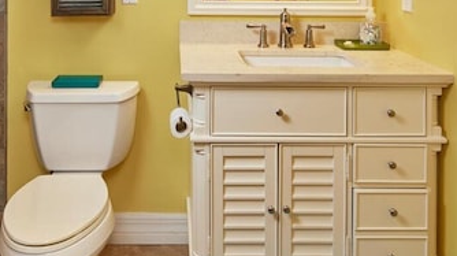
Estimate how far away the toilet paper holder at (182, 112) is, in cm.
185.9
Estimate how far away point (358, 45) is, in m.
2.277
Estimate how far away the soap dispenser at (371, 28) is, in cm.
229.5
